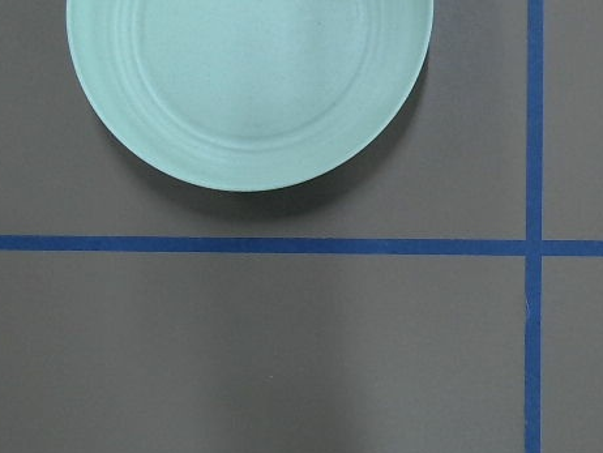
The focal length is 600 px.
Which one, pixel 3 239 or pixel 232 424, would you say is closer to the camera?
pixel 232 424

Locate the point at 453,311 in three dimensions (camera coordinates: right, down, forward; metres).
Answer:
(0.098, 0.055, 0.382)

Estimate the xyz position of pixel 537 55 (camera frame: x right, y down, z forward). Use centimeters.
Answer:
(15.2, -11.0, 38.6)

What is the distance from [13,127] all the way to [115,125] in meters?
0.092

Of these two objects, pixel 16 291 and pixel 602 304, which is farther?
pixel 16 291

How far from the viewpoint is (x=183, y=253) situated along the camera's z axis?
407mm

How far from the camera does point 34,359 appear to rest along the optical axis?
0.416 meters

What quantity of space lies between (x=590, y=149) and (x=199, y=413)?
30.7 cm

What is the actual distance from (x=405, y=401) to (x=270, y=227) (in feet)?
0.471

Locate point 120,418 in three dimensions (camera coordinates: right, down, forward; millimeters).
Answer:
(-121, 129, 406)

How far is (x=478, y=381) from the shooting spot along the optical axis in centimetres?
37.7

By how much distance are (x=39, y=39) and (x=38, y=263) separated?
0.502ft

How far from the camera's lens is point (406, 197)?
39.1 centimetres

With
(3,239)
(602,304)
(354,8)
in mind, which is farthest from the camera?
(3,239)

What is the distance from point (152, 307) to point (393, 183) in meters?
0.181

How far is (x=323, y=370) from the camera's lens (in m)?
0.391

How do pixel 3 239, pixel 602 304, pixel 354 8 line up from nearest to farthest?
pixel 602 304 < pixel 354 8 < pixel 3 239

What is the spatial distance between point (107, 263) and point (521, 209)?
27.6 centimetres

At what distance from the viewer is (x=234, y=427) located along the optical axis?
39.6 cm

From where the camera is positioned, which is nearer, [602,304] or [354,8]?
[602,304]

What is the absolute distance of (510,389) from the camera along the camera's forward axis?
0.374m

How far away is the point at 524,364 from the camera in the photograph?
374 mm

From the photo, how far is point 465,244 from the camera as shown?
0.384 meters
